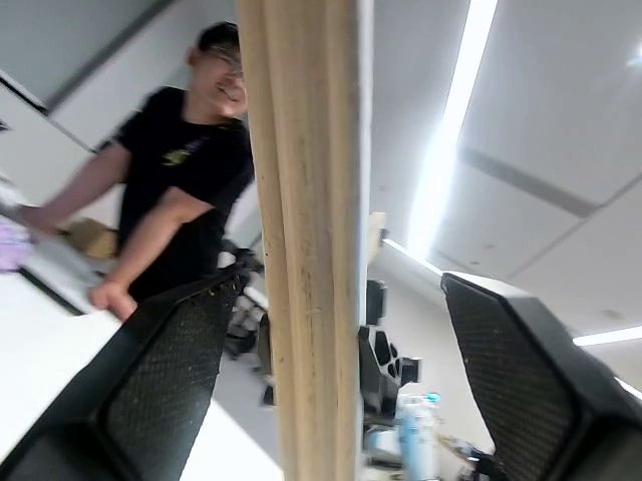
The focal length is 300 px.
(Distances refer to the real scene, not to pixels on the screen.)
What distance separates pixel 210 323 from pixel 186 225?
95.8cm

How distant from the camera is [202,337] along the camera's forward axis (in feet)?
0.255

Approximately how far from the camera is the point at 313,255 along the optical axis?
3.92 inches

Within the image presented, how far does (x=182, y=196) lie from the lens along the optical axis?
87.4 cm

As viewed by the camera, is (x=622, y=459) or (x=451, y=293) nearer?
(x=622, y=459)

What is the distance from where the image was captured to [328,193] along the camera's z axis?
0.093m

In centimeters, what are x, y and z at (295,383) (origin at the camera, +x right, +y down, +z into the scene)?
(-1.4, 4.8, 11.9)

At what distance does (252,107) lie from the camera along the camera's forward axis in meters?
0.091

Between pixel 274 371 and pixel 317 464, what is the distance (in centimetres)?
4.9

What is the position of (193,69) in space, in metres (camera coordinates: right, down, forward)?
(-0.391, -0.539, 0.859)

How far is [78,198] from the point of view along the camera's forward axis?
89.6 cm

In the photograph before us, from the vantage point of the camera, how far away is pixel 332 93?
3.34 inches

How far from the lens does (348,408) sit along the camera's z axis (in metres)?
0.122

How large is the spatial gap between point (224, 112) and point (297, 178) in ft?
2.981

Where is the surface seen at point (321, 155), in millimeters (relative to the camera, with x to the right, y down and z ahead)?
(-3, -31, 90)

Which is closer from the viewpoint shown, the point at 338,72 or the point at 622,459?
the point at 622,459

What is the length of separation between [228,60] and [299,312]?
0.925m

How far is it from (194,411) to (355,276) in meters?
0.060

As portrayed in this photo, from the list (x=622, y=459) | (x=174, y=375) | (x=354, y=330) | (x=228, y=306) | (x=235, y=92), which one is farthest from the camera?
(x=235, y=92)

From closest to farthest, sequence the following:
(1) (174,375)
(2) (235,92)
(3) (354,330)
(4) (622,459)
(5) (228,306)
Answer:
(4) (622,459) → (1) (174,375) → (5) (228,306) → (3) (354,330) → (2) (235,92)

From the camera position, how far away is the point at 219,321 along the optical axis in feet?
0.283

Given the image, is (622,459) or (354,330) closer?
(622,459)
